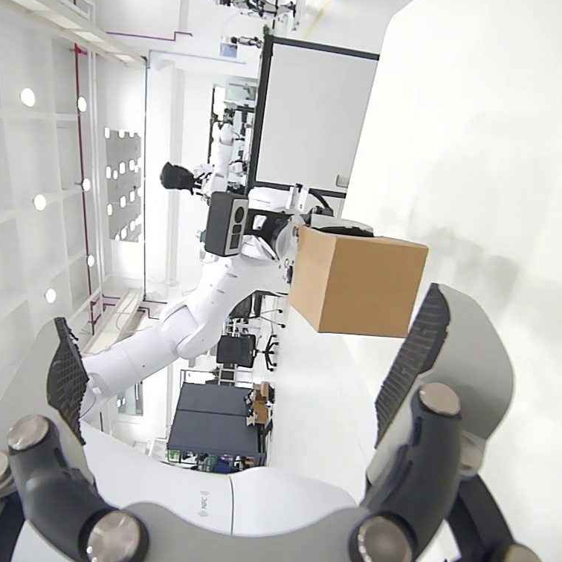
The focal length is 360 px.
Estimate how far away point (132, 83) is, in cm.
653.3
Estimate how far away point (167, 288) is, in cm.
754.0
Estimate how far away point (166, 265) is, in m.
7.39
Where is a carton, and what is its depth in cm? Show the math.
Position in the image: (360, 283)
Opposite edges: (348, 334), (363, 235)
Span in pixels = √((363 − 348)² + (334 − 235)²) = 100 px
Real span ≈ 8.6 cm
Depth = focal length × real span ÷ span in pixels = 360 × 8.6 ÷ 100 = 31.0 cm
